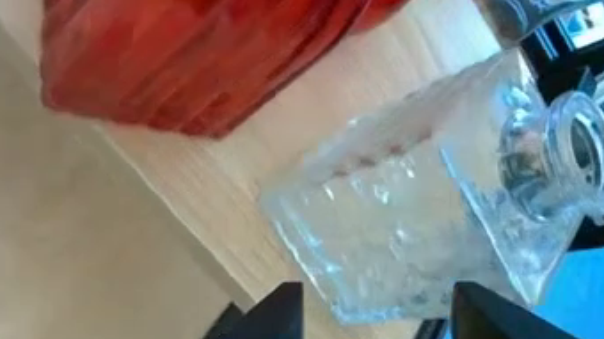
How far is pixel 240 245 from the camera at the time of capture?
16.8cm

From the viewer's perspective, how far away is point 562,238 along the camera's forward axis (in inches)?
5.41

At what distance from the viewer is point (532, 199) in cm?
13.1

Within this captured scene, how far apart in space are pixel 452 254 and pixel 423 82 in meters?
0.118

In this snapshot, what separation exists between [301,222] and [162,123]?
48mm

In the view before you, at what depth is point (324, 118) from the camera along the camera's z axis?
0.201 m

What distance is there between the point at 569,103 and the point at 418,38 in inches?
4.77

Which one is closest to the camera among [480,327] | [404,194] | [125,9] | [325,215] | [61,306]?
[480,327]

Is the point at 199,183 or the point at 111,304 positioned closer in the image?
the point at 199,183

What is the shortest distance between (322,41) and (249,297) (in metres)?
0.079

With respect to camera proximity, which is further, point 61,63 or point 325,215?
point 325,215

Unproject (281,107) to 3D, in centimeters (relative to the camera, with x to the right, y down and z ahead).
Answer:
(-0.7, -2.0, 18.9)

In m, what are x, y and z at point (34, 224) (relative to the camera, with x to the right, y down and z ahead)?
(-0.124, 0.026, 0.270)

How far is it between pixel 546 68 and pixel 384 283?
0.530 metres

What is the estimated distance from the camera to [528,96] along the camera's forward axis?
0.145 meters

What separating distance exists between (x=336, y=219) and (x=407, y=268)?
2.4 cm

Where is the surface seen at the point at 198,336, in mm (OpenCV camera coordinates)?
(-56, 90, 305)

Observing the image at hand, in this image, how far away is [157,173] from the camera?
15.8 centimetres

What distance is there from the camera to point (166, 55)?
0.127 meters

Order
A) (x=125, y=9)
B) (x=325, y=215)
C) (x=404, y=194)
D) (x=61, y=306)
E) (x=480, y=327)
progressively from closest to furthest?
(x=480, y=327), (x=125, y=9), (x=404, y=194), (x=325, y=215), (x=61, y=306)

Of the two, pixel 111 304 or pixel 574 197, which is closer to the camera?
pixel 574 197

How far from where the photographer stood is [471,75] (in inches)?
5.98

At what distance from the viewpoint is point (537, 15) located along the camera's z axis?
479mm
